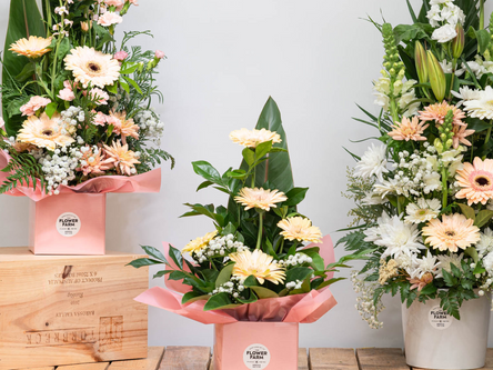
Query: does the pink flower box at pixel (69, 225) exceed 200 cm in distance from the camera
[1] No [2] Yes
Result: 1
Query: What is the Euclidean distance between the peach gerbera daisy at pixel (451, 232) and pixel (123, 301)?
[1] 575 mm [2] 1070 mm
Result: 1
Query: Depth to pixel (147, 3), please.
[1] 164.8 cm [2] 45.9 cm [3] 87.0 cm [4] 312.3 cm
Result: 1
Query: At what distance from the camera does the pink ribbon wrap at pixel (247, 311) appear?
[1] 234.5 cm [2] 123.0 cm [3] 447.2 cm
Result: 2
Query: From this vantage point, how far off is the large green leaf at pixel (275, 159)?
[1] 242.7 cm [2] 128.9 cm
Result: 2
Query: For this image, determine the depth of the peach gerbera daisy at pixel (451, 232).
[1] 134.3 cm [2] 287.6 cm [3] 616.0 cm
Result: 1
